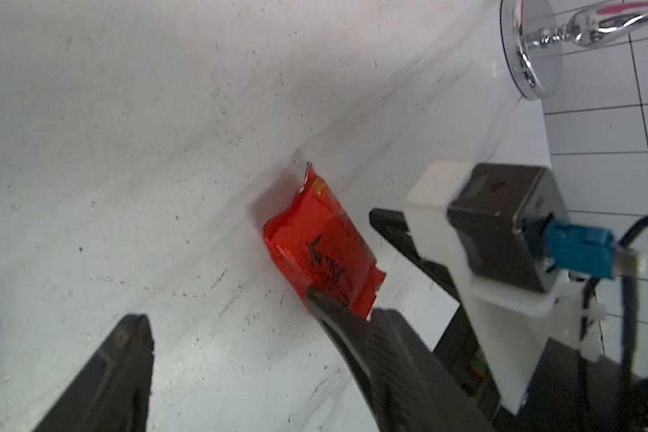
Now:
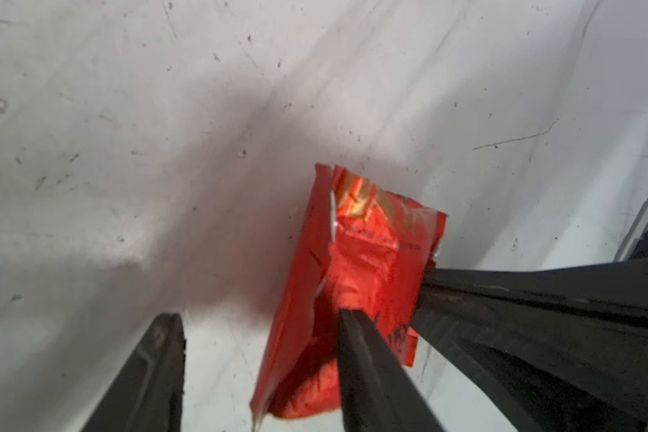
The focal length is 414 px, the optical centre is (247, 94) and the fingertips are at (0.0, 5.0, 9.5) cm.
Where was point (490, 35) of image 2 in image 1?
[414, 151]
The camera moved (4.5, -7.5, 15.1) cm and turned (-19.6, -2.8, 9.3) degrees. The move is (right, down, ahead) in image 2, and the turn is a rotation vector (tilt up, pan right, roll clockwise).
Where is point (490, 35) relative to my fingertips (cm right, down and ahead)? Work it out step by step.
Same point in image 1: (414, 151)
Lens distortion: small, but non-square pixels can throw off triangulation
Depth ≈ 19.6 cm
Right of the camera ≈ 11.5 cm
Down from the camera ≈ -2.6 cm
Offset = (right, down, depth) − fingertips = (11.5, -2.6, 19.6) − (0.0, 5.0, 9.5) = (11.5, -7.6, 10.1) cm
Between the fingers? no
